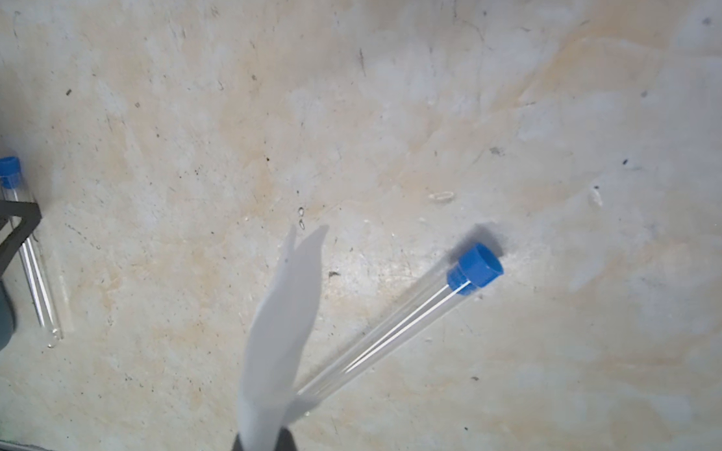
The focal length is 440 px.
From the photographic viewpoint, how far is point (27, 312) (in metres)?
0.342

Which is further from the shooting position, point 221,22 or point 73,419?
point 73,419

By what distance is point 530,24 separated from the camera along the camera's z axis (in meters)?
0.175

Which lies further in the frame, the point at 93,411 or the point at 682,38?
the point at 93,411

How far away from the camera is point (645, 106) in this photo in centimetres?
17.8

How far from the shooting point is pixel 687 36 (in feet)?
0.548

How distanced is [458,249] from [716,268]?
0.087 meters

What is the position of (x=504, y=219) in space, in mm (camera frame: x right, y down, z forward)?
(59, -3, 206)

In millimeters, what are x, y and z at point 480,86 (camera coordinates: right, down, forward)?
(46, -53, 187)

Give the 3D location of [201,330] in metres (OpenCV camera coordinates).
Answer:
(-0.109, 0.067, 0.286)

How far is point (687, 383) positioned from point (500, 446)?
86mm

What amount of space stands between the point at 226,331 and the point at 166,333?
2.17 inches

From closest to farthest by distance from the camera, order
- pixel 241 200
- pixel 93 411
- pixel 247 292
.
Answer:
1. pixel 241 200
2. pixel 247 292
3. pixel 93 411

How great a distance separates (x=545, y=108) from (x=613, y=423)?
0.452ft

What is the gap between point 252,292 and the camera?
0.855 feet

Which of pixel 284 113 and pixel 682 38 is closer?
pixel 682 38

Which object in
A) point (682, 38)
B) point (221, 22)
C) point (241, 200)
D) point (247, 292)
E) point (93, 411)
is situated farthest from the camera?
point (93, 411)

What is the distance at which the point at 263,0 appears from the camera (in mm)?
192

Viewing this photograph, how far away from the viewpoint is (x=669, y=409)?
22.1 centimetres

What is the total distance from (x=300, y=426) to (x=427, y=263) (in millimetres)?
144

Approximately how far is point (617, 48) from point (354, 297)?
0.149 meters

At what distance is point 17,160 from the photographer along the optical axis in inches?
10.72

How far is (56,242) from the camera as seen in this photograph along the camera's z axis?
0.296 m
